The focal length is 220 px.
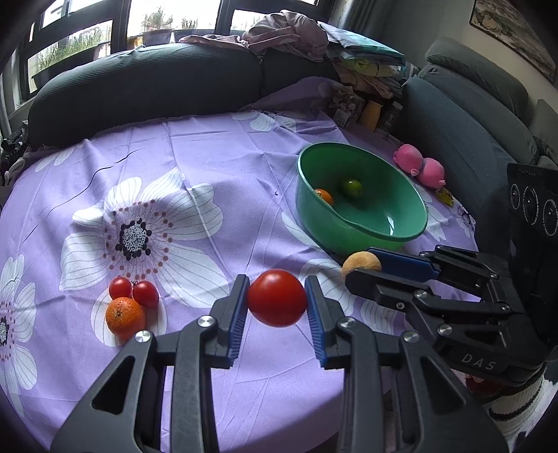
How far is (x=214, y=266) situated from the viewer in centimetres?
23.4

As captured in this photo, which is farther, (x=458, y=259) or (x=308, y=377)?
(x=308, y=377)

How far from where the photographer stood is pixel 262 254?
24.2 cm

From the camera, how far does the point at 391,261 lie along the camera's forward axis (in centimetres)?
13.7

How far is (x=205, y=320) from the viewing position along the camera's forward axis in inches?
3.02

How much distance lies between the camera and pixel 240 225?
259mm

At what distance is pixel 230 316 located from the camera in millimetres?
81

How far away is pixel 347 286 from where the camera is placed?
124mm

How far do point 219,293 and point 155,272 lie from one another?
7.9 cm

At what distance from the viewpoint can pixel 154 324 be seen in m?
0.174

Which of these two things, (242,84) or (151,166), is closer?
(151,166)

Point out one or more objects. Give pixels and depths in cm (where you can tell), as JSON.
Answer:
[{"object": "big red tomato", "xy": [277, 296], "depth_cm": 10.0}, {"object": "orange", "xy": [126, 317], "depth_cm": 14.3}, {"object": "dark sofa cushion", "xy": [146, 91], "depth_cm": 38.6}, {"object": "pink plush toy", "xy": [420, 166], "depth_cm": 51.3}, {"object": "purple flowered cloth", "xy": [209, 167]}, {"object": "green bowl", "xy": [412, 216], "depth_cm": 28.6}]

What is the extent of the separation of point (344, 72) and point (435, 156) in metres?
0.440

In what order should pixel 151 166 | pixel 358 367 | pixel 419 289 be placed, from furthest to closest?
pixel 151 166 > pixel 419 289 > pixel 358 367

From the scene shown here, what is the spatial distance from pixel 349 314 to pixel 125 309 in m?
0.216

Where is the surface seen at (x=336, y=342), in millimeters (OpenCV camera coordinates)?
(21, 44, 72)

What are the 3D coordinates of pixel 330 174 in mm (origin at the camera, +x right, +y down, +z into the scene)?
(87, -92, 355)

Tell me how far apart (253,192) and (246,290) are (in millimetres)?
188
